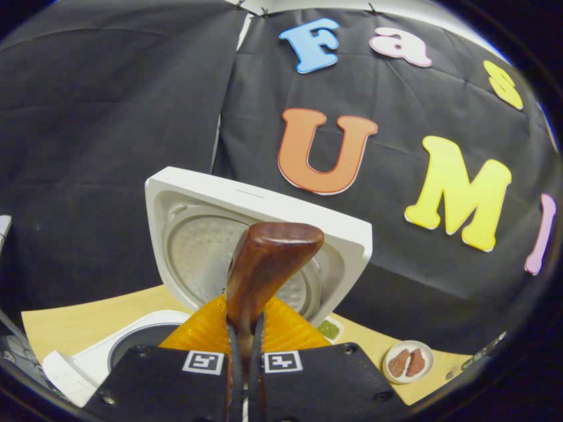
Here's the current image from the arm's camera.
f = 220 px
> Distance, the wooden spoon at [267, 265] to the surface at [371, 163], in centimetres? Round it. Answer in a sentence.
The distance of the wooden spoon at [267, 265] from the surface at [371, 163] is about 64cm.
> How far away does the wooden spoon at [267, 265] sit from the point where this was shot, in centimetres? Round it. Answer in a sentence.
The estimated depth of the wooden spoon at [267, 265] from the camera is 8cm.
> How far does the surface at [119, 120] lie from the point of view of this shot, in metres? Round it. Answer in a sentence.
The z-distance from the camera to the surface at [119, 120] is 0.64m.
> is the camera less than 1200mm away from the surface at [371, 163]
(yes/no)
yes
